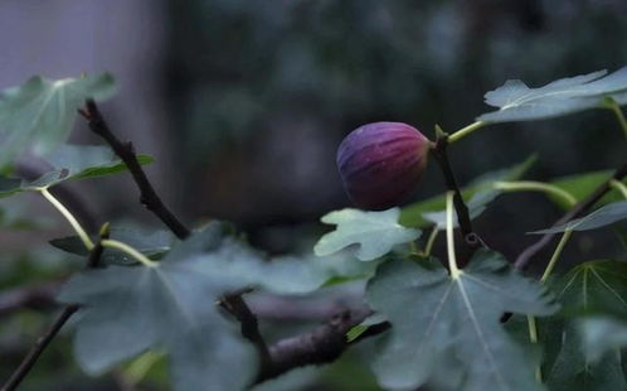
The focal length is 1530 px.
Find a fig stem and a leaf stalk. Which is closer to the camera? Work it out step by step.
Fig stem: pixel (455, 189), depth ≈ 65.1 cm
Leaf stalk: pixel (536, 188), depth ≈ 91.1 cm
Compare the depths: 65.1 < 91.1
Closer to the camera: fig stem
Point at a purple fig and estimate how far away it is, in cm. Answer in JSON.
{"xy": [382, 163], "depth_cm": 67.3}
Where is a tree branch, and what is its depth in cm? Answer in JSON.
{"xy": [169, 216], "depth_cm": 63.6}
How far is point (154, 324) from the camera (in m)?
0.574
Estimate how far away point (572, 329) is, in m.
0.658
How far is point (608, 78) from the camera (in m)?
0.664
